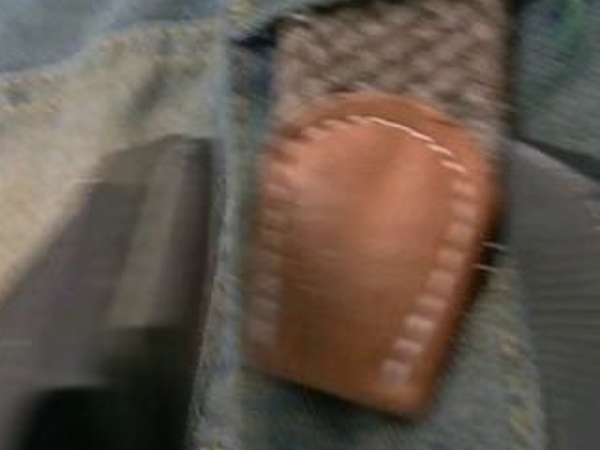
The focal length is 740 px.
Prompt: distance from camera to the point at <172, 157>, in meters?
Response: 0.080 meters.

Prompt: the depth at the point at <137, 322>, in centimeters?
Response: 6.3 centimeters.

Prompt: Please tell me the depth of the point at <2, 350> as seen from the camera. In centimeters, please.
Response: 6.2 centimeters.

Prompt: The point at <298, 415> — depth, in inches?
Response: 4.0 inches.

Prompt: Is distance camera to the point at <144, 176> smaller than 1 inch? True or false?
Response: False.

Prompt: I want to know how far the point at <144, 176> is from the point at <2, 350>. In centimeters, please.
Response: 2.3 centimeters.

